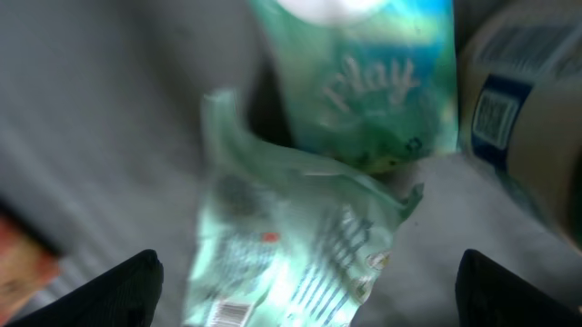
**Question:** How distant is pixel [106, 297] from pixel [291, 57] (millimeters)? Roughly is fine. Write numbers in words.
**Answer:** Seventy-nine millimetres.

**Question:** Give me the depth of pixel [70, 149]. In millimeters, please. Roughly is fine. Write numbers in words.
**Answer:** One hundred twenty millimetres.

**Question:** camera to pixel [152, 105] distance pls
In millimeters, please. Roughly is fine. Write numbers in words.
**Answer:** One hundred thirteen millimetres.

